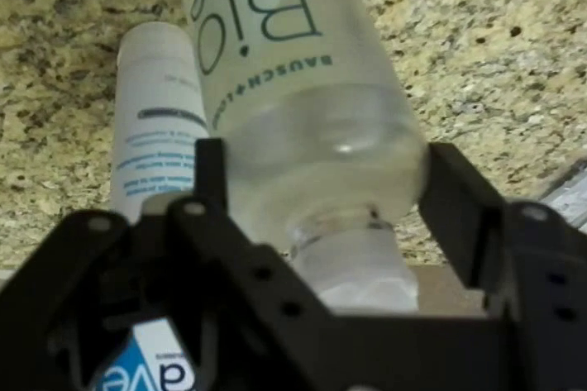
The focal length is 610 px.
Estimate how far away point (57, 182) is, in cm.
37.4
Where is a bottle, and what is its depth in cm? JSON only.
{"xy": [310, 116], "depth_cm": 15.3}
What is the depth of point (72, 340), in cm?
9.2
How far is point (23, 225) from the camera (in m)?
0.403
